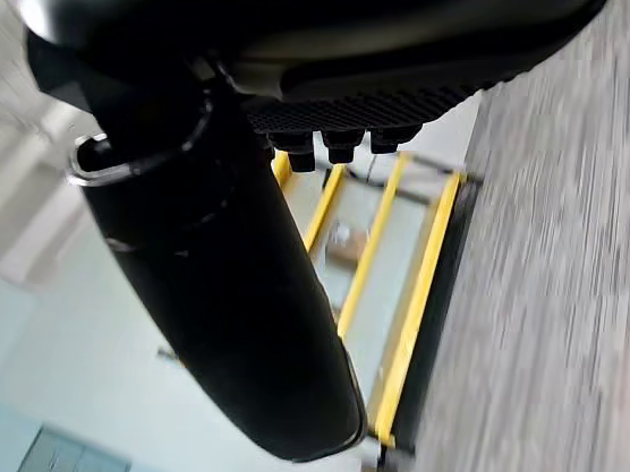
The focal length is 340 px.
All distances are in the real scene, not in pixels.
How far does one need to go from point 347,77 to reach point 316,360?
0.205ft

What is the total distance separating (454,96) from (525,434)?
4.369ft

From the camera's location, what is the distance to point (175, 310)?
0.066m

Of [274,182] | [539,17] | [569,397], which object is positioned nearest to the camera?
[539,17]

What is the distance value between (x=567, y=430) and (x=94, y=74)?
1243 millimetres

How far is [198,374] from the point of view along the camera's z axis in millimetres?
76

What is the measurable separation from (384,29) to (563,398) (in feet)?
4.101

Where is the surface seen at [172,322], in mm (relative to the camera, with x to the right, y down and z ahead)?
(-28, 17, 67)

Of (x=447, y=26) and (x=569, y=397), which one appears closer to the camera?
(x=447, y=26)

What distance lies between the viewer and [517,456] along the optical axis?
3.412 feet

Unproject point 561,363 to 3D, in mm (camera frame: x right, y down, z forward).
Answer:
(740, 385, 1021)

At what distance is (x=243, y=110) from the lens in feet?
0.190

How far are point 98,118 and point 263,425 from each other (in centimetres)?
7.9

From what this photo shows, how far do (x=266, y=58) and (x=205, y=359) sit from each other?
0.060 metres

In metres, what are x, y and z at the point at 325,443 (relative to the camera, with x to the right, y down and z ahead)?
(0.003, 0.060, 0.096)

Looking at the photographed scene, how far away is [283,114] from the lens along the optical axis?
7.3 cm

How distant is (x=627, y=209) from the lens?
3.351 feet

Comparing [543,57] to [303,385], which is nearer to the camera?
[543,57]

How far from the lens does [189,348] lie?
2.81 inches

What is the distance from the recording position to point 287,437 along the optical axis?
0.302 feet

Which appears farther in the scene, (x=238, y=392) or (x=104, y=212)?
(x=238, y=392)

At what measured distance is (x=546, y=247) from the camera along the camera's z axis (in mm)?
1328

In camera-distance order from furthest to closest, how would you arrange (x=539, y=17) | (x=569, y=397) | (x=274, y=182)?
1. (x=569, y=397)
2. (x=274, y=182)
3. (x=539, y=17)
